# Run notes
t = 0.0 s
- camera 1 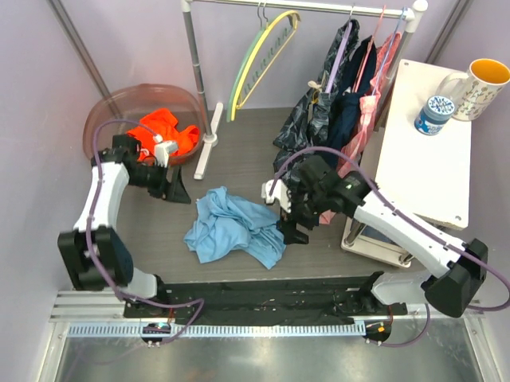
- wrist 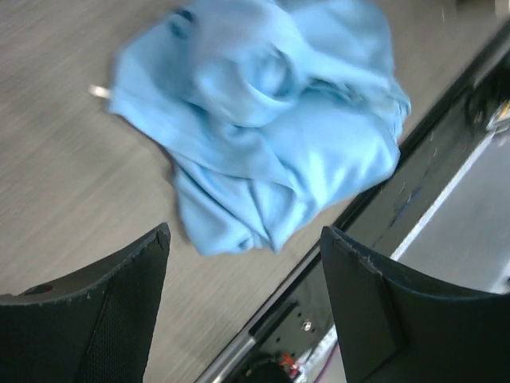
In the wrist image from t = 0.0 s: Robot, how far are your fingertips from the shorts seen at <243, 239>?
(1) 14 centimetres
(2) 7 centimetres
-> (1) 14 centimetres
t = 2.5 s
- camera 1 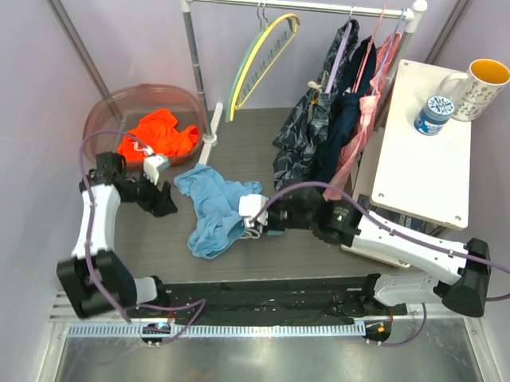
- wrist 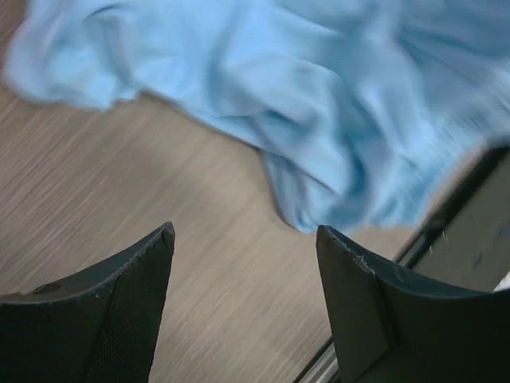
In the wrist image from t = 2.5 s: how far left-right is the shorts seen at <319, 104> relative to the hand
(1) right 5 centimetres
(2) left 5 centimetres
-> (1) right 5 centimetres
